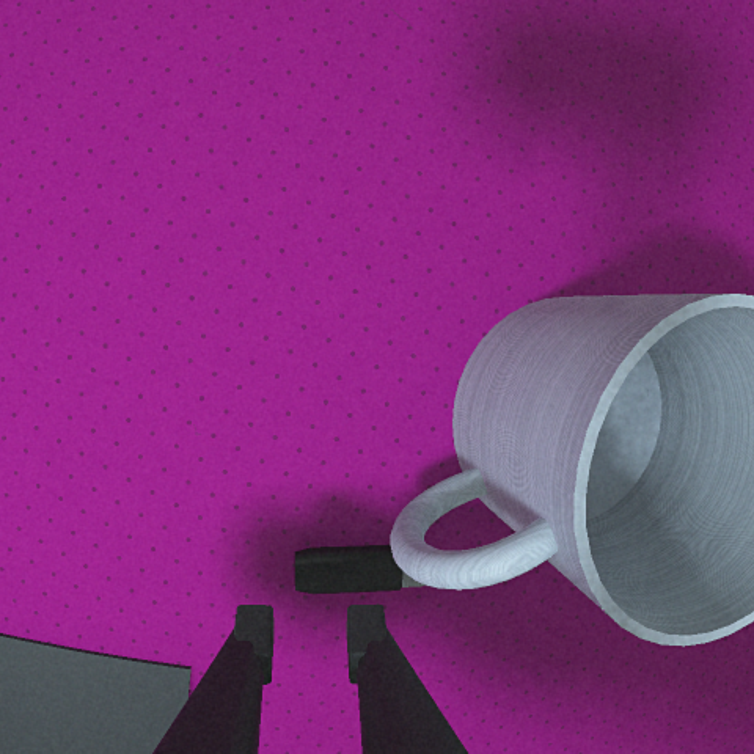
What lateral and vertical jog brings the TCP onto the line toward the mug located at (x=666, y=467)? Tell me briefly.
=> Approximately 13.3 cm to the right and 0.5 cm up.
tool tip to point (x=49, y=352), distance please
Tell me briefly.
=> About 13.0 cm.
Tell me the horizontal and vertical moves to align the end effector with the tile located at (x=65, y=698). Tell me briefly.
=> Approximately 9.6 cm to the left and 8.7 cm down.
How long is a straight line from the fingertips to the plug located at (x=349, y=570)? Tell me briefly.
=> roughly 6.5 cm
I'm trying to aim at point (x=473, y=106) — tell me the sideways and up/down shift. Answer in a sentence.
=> Go 5.8 cm to the right and 12.6 cm up.
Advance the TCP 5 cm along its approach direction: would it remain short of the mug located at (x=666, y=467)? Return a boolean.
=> true
